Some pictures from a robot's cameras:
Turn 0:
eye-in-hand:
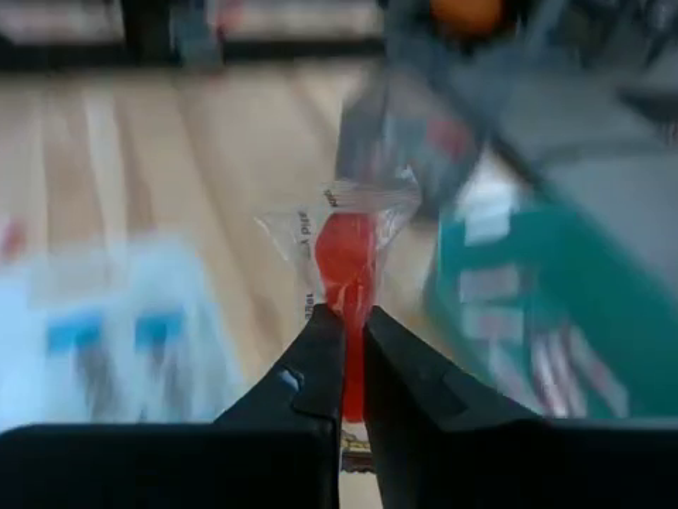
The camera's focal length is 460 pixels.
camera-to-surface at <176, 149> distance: 45.8cm
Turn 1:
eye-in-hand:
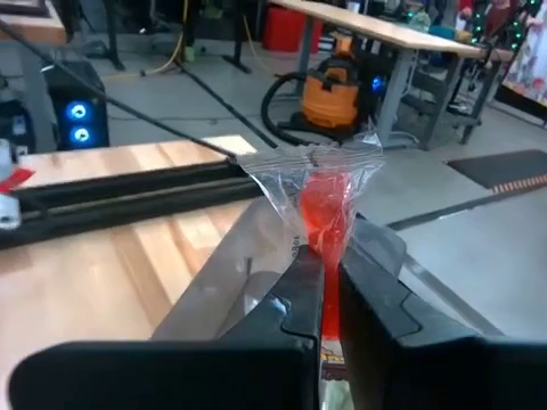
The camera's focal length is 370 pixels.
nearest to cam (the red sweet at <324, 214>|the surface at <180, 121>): the red sweet at <324, 214>
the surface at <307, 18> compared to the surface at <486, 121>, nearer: the surface at <307, 18>
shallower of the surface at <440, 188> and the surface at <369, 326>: the surface at <369, 326>
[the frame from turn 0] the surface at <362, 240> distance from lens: 11.1cm
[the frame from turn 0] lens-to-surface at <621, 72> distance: 302.3cm
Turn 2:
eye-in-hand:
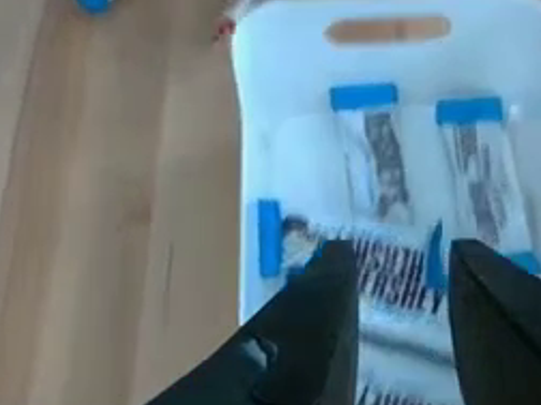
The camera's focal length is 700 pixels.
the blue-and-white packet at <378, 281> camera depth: 29.7cm
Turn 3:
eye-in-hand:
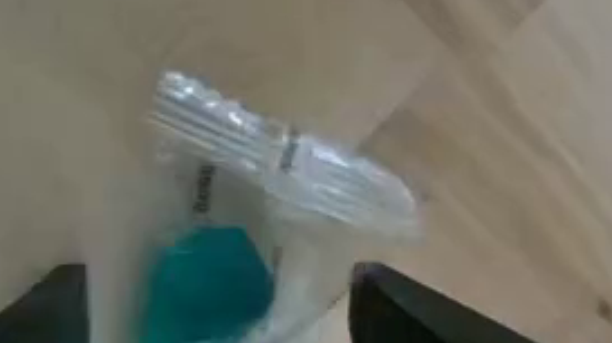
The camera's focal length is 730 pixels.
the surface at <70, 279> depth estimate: 9.6cm
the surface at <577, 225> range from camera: 14.0cm
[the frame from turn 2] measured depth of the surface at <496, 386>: 8.4cm
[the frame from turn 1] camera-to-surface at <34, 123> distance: 127.3cm
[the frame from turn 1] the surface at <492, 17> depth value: 280.8cm
